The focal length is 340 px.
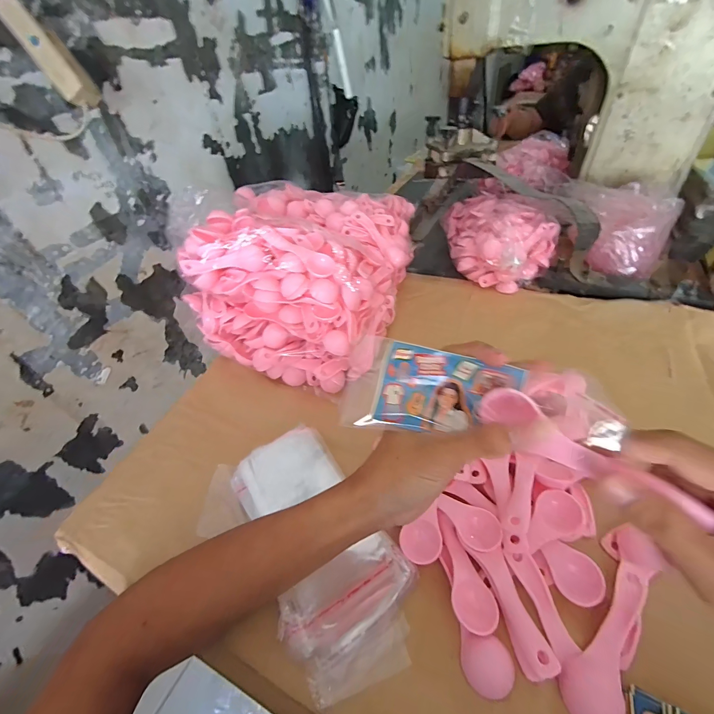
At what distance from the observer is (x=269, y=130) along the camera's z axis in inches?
45.63

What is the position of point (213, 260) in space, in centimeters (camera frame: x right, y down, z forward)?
(-18.5, -12.4, 43.7)

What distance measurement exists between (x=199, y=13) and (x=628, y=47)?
1.00m

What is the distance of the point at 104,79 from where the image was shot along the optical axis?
2.404 feet

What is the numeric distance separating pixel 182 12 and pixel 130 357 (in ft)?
2.89

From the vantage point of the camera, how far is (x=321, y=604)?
10.72 inches

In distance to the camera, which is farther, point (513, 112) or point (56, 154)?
point (513, 112)

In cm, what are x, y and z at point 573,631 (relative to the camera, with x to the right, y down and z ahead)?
(16.4, 20.8, 25.7)

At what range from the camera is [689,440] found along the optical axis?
15.6 centimetres

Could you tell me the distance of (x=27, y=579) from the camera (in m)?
0.83

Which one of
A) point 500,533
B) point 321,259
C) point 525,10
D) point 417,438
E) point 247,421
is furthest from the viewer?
point 525,10

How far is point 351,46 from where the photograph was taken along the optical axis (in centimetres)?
144.4

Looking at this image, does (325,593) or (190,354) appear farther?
(190,354)

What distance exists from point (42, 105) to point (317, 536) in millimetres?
942

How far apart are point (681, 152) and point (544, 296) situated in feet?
1.24

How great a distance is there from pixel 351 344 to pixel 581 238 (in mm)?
454

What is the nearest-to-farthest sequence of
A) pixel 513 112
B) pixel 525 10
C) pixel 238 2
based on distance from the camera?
pixel 525 10 < pixel 238 2 < pixel 513 112

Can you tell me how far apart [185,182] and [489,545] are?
108.2cm

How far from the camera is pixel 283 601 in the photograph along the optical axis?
10.96 inches

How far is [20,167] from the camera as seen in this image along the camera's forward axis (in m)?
0.65

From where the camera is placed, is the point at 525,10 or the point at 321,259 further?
the point at 525,10

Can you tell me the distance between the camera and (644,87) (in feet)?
1.93

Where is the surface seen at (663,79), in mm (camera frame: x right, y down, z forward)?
(517, -469, 574)
